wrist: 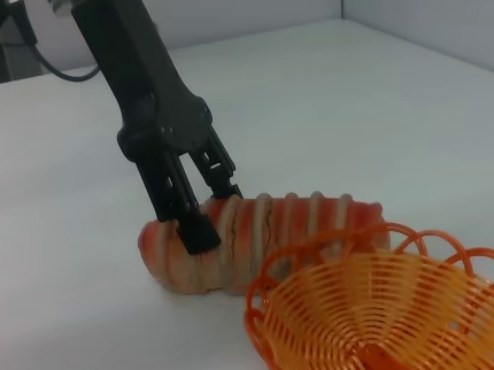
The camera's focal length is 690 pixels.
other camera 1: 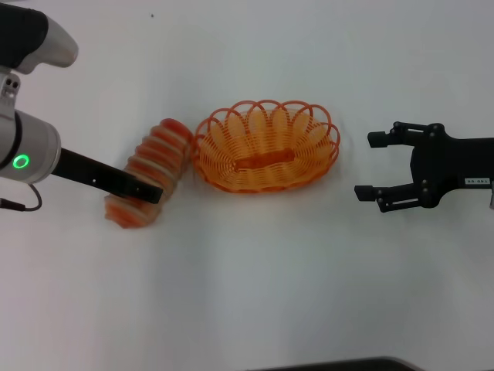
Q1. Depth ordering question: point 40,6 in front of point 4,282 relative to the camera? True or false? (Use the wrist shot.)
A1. false

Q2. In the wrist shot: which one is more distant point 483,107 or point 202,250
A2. point 483,107

